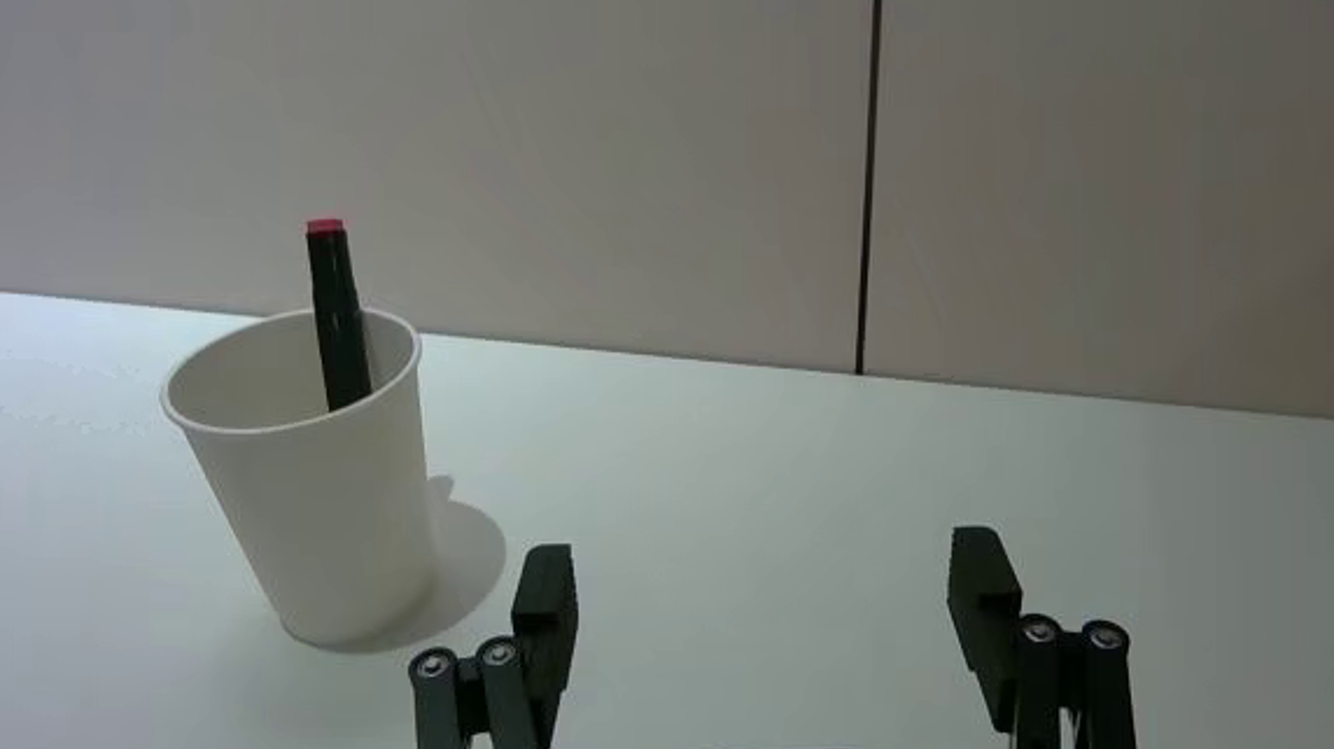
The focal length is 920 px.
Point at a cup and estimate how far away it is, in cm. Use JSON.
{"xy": [313, 472], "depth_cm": 31.7}
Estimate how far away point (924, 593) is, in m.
0.401
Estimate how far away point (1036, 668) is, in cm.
13.8
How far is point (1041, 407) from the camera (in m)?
0.521
